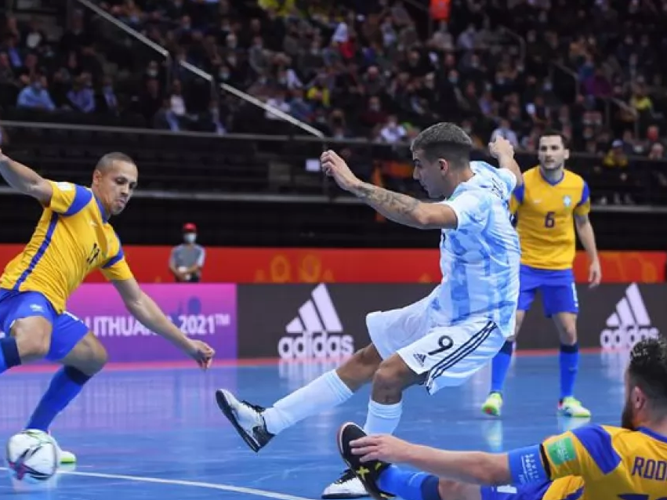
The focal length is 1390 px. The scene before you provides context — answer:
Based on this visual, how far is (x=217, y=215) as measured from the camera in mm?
23621

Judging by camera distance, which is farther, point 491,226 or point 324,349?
point 324,349

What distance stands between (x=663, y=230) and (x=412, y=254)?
19.9ft

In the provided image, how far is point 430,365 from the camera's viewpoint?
7.52 m

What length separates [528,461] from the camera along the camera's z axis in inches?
223

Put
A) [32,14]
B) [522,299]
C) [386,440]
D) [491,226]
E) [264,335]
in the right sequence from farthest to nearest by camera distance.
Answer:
[32,14], [264,335], [522,299], [491,226], [386,440]

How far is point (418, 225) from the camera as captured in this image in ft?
22.8

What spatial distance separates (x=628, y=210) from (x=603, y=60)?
277 inches

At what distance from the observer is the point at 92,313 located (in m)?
19.5

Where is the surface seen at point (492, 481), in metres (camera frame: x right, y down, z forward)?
(0.65, 0.95, 5.72)

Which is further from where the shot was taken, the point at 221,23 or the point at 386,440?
the point at 221,23

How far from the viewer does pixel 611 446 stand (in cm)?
563

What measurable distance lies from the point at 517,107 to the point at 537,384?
1281 centimetres

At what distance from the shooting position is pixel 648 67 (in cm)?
3280

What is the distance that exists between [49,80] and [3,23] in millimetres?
1529

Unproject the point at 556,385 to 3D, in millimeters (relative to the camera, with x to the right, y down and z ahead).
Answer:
(2550, 1549, 15958)

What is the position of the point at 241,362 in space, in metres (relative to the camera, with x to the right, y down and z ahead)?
(-1.32, 1.62, 20.12)

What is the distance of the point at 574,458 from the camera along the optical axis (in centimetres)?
564

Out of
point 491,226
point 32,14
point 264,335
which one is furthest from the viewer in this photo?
point 32,14

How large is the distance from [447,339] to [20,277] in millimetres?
2800

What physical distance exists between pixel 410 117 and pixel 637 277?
526 centimetres

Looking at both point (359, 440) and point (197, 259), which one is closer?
point (359, 440)

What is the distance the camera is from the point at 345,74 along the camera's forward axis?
2647 centimetres
